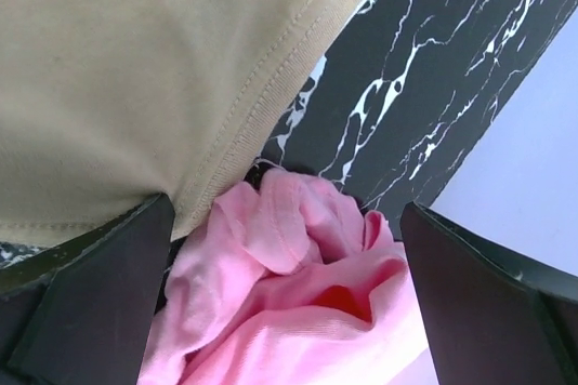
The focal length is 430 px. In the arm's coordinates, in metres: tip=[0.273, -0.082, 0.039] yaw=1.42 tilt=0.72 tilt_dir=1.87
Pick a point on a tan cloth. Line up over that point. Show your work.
Tan cloth: pixel (131, 34)
Spot straight below the gripper: (278, 203)
Offset right in the image: about -0.032 m
Offset up in the image: about 0.062 m
Image right, in the arm's axes = (cos(yaw), sin(yaw)) = (cos(1.42), sin(1.42)) = (0.150, 0.989)
Image up, in the arm's axes = (-sin(yaw), cos(yaw)) = (-0.989, 0.150)
Move = offset right * image right + offset up * image up = -0.032 * (0.150, 0.989) + 0.062 * (-0.989, 0.150) = (-0.066, -0.022) m
New position = tip + move = (0.273, -0.082) + (-0.066, -0.022) = (0.207, -0.104) m
Length of the move = sqrt((-0.066)^2 + (-0.022)^2) = 0.070 m
Lined up already (within 0.02 m)? 0.070 >= 0.02, so no
